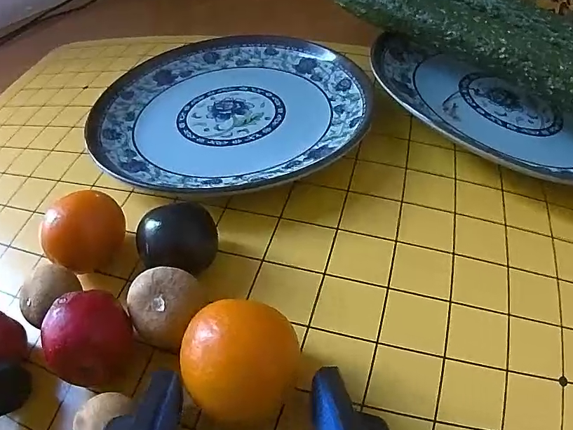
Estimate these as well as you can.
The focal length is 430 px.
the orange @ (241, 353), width about 3.1 centimetres
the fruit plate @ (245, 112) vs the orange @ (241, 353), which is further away the fruit plate
